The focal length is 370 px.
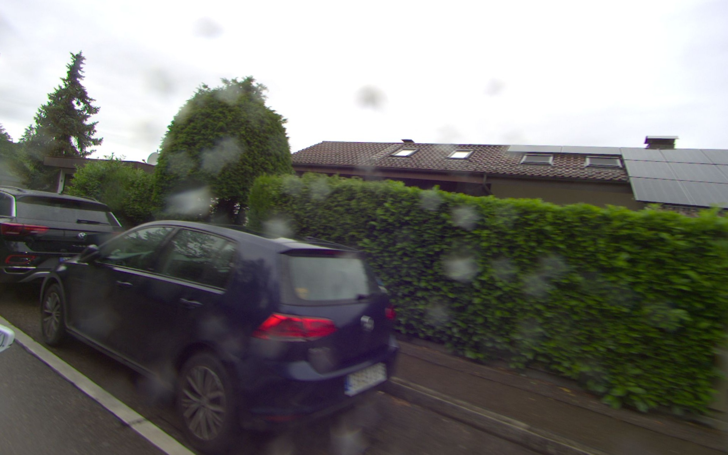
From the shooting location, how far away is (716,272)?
3642 mm

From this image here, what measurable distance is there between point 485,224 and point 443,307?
118 centimetres

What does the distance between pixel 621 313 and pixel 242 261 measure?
389 centimetres

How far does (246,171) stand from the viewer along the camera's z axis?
330 inches

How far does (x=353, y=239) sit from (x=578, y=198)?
9.46 meters

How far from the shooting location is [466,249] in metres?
4.77

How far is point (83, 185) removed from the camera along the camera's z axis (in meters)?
11.2

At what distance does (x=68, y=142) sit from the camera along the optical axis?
61.0 ft

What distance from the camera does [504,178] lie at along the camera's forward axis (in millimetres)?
12123

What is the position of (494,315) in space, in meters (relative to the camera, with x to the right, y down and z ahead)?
(1.57, 0.91, 4.55)

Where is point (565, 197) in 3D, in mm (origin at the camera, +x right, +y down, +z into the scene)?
(6516, -1263, 12166)

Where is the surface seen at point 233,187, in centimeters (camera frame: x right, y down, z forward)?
(-291, -106, 824)

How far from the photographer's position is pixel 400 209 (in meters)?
5.37

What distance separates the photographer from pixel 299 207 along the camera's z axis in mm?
6417

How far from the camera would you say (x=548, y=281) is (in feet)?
14.3

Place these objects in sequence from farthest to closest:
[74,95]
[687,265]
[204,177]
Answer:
[74,95]
[204,177]
[687,265]

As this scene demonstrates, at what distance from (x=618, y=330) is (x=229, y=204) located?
27.6 feet

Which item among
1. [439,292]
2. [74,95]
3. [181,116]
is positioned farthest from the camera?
[74,95]

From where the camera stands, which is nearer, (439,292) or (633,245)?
(633,245)

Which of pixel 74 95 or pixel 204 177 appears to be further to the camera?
pixel 74 95

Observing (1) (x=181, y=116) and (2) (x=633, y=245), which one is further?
(1) (x=181, y=116)

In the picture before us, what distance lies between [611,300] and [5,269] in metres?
7.44

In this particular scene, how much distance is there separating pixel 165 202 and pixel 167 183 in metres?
0.41
